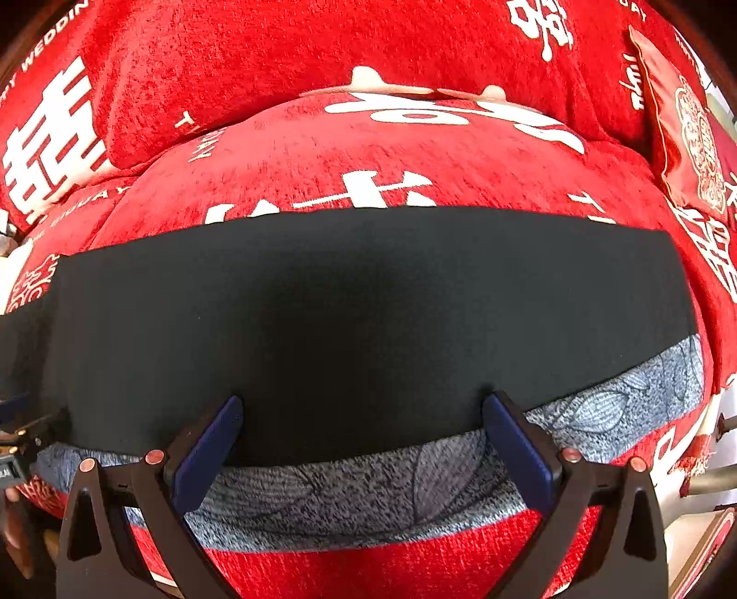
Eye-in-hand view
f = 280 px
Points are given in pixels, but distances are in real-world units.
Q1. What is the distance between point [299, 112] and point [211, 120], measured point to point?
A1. Approximately 5.4 inches

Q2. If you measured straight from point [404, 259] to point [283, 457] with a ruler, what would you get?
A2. Approximately 4.1 inches

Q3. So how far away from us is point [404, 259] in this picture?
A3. Approximately 5.2 inches

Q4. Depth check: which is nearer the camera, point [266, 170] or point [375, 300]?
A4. Point [375, 300]

